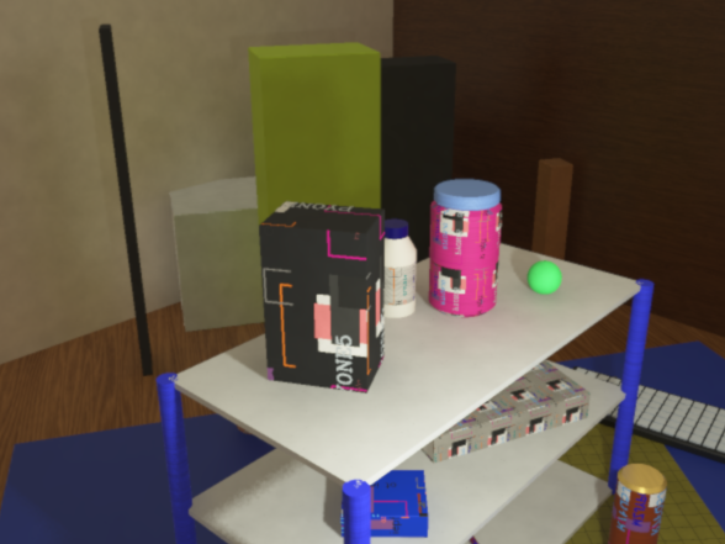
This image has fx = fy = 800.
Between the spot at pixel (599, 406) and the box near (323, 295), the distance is 18.0 inches.
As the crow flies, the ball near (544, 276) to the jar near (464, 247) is 5.0 inches.
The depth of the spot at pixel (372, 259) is 28.0 inches.
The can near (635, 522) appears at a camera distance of 35.4 inches.
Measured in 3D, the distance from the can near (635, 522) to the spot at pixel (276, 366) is 17.9 inches.
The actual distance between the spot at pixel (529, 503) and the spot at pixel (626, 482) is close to 7.5 inches.
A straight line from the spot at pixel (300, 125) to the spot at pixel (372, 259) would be 78.8 inches long.
